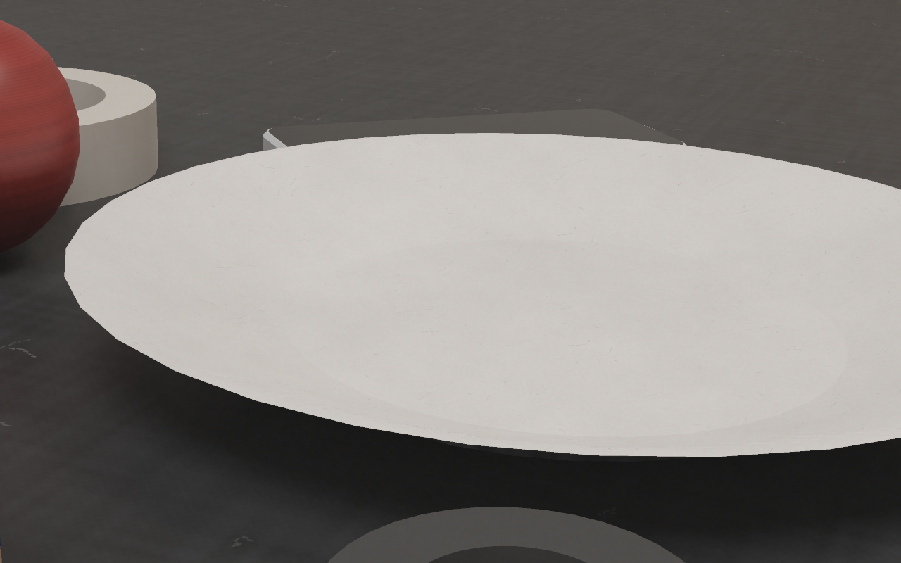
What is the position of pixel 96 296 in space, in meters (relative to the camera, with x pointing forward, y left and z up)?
(0.311, 0.074, -0.003)

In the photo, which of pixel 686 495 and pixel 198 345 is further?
pixel 198 345

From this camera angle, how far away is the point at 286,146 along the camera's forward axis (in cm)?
50.3

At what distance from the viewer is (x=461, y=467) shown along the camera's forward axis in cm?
29.2

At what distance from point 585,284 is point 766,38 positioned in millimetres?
460

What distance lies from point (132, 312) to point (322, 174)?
128mm

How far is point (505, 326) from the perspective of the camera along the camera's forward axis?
0.356 meters

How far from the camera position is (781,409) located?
0.314 meters

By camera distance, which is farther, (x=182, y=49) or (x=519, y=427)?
(x=182, y=49)

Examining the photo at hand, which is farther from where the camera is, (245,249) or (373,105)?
(373,105)

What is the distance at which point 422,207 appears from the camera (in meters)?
0.430

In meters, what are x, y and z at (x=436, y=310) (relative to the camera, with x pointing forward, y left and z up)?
(0.365, 0.003, -0.007)

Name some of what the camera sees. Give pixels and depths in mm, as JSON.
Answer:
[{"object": "plate", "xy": [519, 292], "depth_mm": 380}]

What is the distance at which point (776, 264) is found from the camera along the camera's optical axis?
0.402 m

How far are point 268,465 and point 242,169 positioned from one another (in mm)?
147

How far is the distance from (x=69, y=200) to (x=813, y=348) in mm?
231

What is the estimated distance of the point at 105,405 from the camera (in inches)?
12.36

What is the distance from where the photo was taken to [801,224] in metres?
0.415
